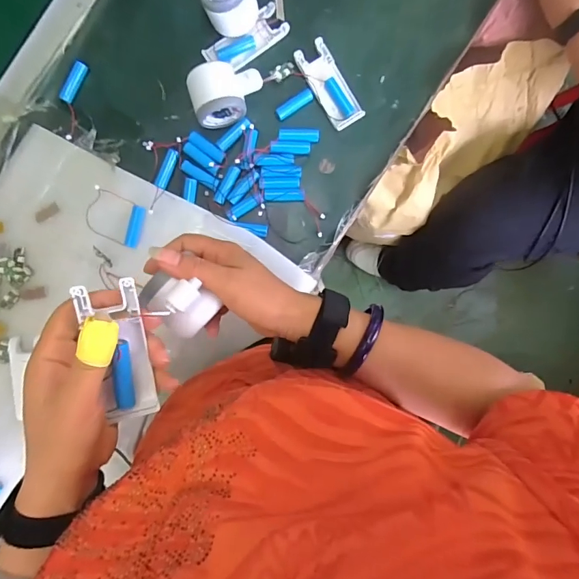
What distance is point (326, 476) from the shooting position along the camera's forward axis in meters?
0.208

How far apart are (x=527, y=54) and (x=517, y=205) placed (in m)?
0.230

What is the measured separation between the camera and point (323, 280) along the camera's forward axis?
1.248 m

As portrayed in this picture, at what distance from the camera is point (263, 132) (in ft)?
1.667

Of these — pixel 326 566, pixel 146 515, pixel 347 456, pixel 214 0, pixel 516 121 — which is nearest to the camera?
pixel 326 566

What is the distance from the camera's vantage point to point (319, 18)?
1.646 feet

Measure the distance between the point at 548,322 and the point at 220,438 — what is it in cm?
130.5

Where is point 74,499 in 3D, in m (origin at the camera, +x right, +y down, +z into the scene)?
(-0.140, 0.137, 0.269)

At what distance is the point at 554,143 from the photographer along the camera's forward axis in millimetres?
648

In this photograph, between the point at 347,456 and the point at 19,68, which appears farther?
the point at 19,68

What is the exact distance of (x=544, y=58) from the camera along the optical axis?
2.064ft

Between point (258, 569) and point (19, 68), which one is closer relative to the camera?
point (258, 569)

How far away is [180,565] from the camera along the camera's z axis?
202 mm

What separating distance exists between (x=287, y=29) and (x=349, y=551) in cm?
54.4

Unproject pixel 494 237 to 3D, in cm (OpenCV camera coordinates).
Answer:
(37.0, -9.4, 74.4)

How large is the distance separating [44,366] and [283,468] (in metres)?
0.161

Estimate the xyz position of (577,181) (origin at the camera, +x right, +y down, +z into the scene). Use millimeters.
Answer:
(445, -167, 636)

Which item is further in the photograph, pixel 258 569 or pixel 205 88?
pixel 205 88

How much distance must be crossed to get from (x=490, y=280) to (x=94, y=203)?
117.7cm

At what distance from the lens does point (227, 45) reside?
1.650ft

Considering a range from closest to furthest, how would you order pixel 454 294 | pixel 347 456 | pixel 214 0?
1. pixel 347 456
2. pixel 214 0
3. pixel 454 294

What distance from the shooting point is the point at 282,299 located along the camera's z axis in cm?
32.6

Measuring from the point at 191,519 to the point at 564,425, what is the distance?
0.218m
